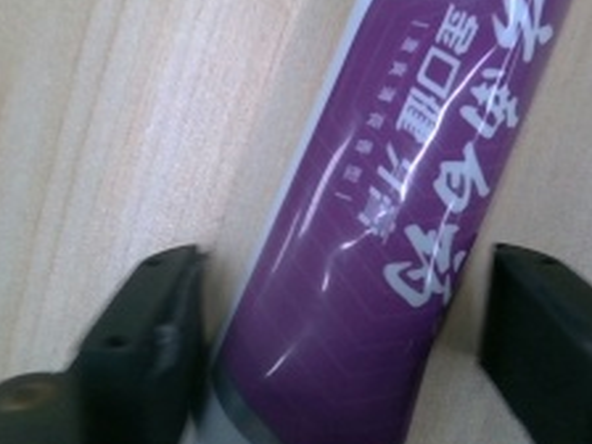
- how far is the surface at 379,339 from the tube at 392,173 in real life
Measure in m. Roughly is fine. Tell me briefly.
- Roughly 0.02 meters in a straight line.
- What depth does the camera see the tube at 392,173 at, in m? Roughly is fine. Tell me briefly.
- Estimated at 0.08 meters.
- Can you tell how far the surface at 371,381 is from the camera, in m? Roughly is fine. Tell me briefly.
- 0.08 meters.
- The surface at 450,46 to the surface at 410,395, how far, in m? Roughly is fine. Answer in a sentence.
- The distance is about 0.05 meters.
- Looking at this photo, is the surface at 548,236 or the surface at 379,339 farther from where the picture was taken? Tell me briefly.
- The surface at 548,236, I'd say.
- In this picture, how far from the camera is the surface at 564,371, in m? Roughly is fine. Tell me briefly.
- Depth: 0.07 meters.
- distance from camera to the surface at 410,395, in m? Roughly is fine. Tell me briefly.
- About 0.08 meters from the camera.
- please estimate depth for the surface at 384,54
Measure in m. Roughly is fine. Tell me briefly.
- 0.08 meters, roughly.
